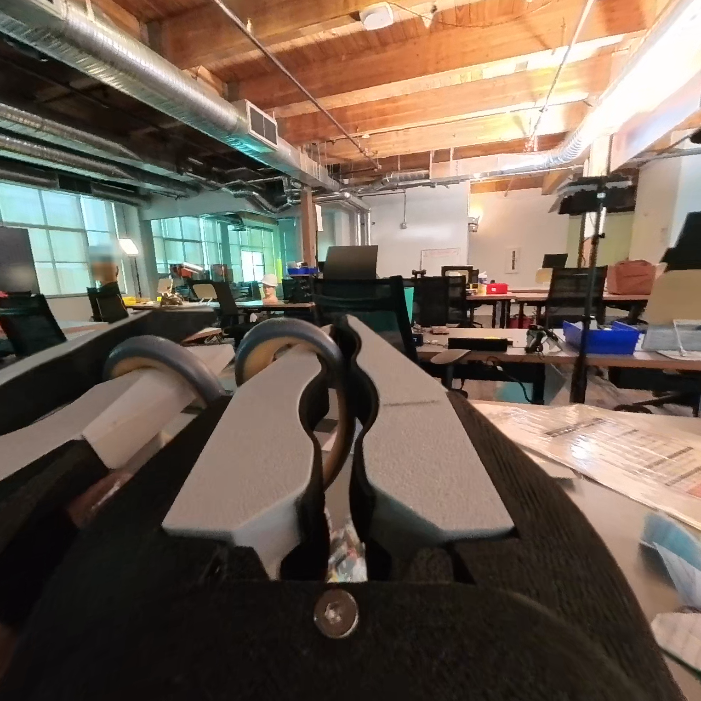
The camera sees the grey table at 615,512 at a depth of 33.5 cm.
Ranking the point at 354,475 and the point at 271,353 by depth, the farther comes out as the point at 271,353.
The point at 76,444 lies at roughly 9.5 cm from the camera.
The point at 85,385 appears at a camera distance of 12.5 cm.
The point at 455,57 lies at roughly 392.6 cm from the camera.
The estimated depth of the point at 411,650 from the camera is 4.6 cm.
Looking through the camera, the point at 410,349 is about 132.8 cm away.
